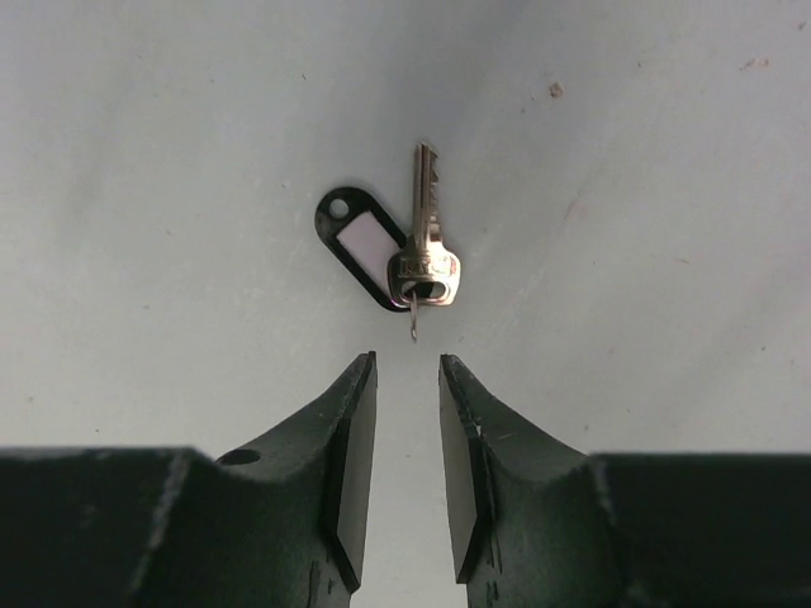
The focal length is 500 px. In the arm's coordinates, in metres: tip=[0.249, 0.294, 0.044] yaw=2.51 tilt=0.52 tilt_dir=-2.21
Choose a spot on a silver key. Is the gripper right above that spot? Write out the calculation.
Silver key: pixel (423, 246)
Going straight down, the gripper lands at: (408, 324)
Error right in the picture: about 0.005 m
Error up in the picture: about 0.030 m
Picture right, in the arm's axes = (cos(yaw), sin(yaw)) = (cos(2.51), sin(2.51)) = (-0.807, 0.590)
Picture up, in the arm's axes = (-sin(yaw), cos(yaw)) = (-0.590, -0.807)
Move = error right * picture right + error up * picture up = 0.005 * (-0.807, 0.590) + 0.030 * (-0.590, -0.807) = (-0.022, -0.021) m
Target = tip + move = (0.249, 0.294) + (-0.022, -0.021) = (0.227, 0.273) m
Distance to move = sqrt((-0.022)^2 + (-0.021)^2) = 0.030 m
Lined up (within 0.02 m)? 0.030 >= 0.02, so no
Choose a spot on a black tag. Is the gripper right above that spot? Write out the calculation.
Black tag: pixel (366, 246)
Going straight down, the gripper lands at: (408, 324)
Error right in the picture: about -0.014 m
Error up in the picture: about 0.029 m
Picture right, in the arm's axes = (cos(yaw), sin(yaw)) = (cos(2.51), sin(2.51)) = (-0.807, 0.590)
Picture up, in the arm's axes = (-sin(yaw), cos(yaw)) = (-0.590, -0.807)
Move = error right * picture right + error up * picture up = -0.014 * (-0.807, 0.590) + 0.029 * (-0.590, -0.807) = (-0.006, -0.032) m
Target = tip + move = (0.249, 0.294) + (-0.006, -0.032) = (0.243, 0.262) m
Distance to move = sqrt((-0.006)^2 + (-0.032)^2) = 0.033 m
Lined up (within 0.02 m)? 0.033 >= 0.02, so no
